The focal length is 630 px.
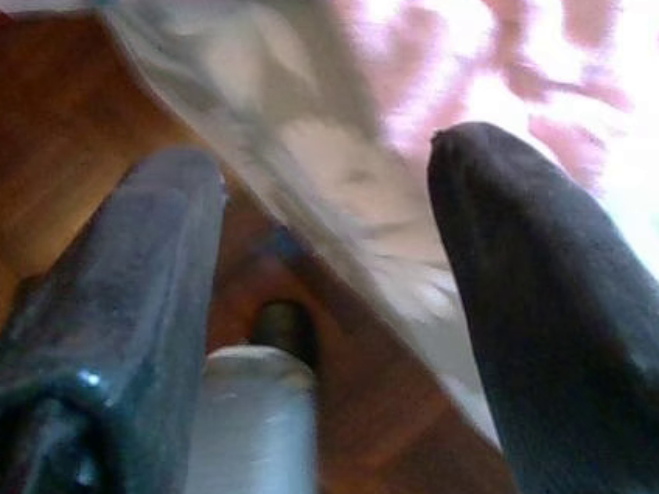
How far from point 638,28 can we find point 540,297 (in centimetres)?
14.6

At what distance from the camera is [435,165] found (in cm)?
10.1

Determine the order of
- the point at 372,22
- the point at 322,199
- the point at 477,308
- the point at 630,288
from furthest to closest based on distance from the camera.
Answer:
1. the point at 322,199
2. the point at 372,22
3. the point at 477,308
4. the point at 630,288

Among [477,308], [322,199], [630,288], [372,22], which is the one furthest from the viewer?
[322,199]

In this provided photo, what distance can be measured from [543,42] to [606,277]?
134mm

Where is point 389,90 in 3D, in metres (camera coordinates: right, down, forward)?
(0.018, -0.048, 0.189)

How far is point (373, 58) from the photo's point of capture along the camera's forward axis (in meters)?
0.18

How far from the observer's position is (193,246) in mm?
71

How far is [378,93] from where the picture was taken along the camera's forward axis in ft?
0.63

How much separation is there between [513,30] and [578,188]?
11.7 cm

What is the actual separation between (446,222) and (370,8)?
0.10 metres

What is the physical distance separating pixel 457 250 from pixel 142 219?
0.151 ft

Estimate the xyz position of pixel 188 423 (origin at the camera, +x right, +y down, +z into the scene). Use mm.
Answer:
(-16, 20, 72)

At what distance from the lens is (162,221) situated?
6.9 cm

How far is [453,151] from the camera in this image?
0.09 metres

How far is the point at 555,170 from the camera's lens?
3.05 inches

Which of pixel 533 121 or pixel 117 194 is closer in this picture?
pixel 117 194

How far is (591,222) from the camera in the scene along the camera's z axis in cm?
6.7

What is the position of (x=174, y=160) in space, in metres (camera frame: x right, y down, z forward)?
(-0.022, -0.012, 0.087)

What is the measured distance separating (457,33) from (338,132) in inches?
2.96

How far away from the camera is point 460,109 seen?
0.18 m

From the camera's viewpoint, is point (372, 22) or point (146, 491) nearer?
point (146, 491)

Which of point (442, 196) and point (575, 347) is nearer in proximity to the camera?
point (575, 347)
